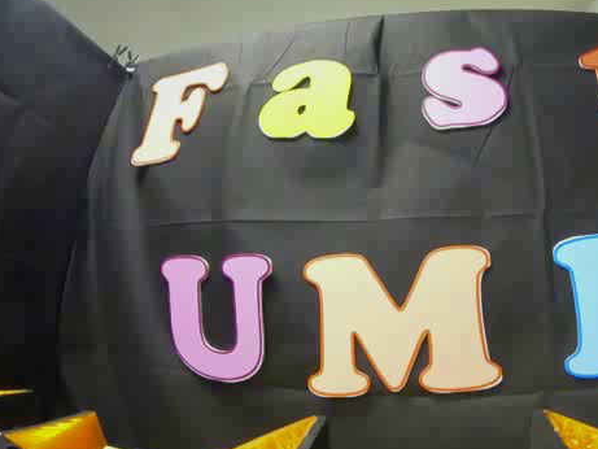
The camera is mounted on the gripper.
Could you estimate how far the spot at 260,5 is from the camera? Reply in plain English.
The distance between the camera and the spot at 260,5 comes out to 89 inches.
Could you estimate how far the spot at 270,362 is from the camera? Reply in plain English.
The distance between the camera and the spot at 270,362 comes out to 31 inches.
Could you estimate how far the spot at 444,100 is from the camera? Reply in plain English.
The distance between the camera and the spot at 444,100 comes out to 34 inches.
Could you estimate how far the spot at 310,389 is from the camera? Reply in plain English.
The distance between the camera and the spot at 310,389 comes out to 30 inches.
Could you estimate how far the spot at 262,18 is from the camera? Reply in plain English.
The distance between the camera and the spot at 262,18 comes out to 94 inches.
